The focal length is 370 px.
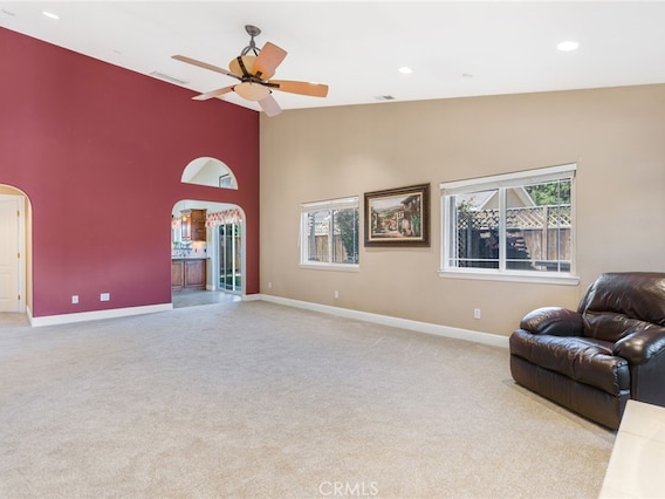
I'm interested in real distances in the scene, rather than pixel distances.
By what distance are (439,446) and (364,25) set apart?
3.23 meters

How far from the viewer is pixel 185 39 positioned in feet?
14.3

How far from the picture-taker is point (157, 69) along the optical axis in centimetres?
586

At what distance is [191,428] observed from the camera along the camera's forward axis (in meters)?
2.52

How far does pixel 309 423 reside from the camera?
257cm

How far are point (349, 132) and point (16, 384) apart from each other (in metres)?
5.22

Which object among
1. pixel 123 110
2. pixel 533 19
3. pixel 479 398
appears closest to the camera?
pixel 533 19

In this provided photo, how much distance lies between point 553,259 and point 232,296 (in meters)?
6.99

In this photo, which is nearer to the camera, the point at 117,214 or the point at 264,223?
the point at 117,214

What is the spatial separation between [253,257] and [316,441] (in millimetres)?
6180

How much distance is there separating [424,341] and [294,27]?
3.74 metres

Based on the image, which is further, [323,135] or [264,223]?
[264,223]

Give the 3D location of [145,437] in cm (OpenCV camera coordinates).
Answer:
(-120, 121, 240)

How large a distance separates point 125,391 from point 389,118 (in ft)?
15.5

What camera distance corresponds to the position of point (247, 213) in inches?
320

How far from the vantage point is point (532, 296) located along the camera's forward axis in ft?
13.4

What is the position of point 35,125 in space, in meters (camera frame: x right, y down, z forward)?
(-4.36, -1.81, 5.53)

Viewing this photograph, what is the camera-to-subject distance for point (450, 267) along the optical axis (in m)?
4.93

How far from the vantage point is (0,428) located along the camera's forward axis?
2.53m

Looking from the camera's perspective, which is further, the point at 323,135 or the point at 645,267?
the point at 323,135

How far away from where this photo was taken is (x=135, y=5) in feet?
12.4

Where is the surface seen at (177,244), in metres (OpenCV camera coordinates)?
(-4.60, -0.15, 11.09)

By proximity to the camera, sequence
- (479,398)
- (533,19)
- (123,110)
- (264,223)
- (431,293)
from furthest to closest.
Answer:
1. (264,223)
2. (123,110)
3. (431,293)
4. (479,398)
5. (533,19)
